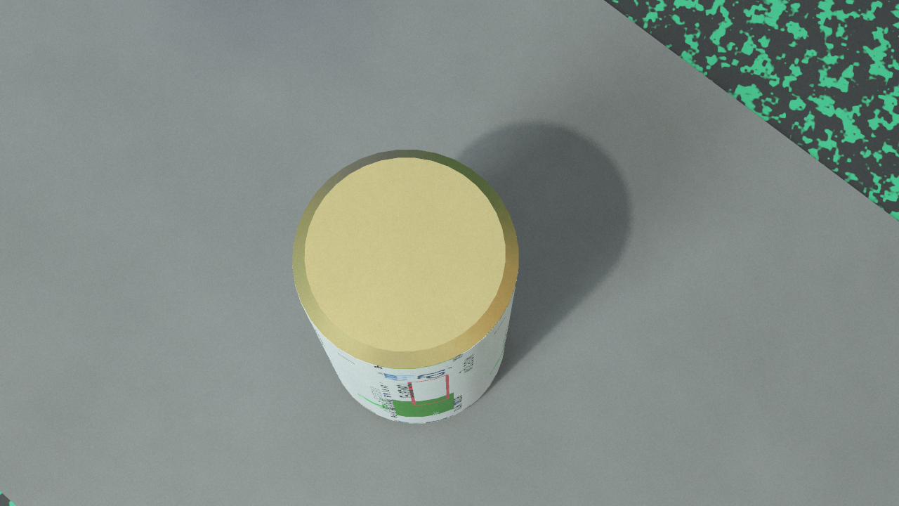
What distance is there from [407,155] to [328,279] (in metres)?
0.04

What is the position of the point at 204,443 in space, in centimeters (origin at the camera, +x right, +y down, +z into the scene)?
(-9.1, 7.1, 48.3)

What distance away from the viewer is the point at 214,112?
1.697 feet

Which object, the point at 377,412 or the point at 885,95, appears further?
the point at 885,95

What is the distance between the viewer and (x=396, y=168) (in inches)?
15.03

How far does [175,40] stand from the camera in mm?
526

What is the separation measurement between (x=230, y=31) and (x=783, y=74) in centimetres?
22.3

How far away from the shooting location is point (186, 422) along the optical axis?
48.5cm

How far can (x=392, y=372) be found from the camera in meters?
0.38

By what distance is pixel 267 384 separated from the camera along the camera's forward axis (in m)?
0.49

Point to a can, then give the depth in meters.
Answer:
(409, 282), 0.373 meters

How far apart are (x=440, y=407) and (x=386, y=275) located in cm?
9.1

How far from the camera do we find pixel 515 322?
494mm

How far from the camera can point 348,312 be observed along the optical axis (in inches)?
14.58

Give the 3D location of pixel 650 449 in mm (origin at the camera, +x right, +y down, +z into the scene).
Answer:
(74, 73, 481)

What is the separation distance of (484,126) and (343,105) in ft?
0.19

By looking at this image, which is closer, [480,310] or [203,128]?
[480,310]

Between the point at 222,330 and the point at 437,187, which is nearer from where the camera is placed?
the point at 437,187
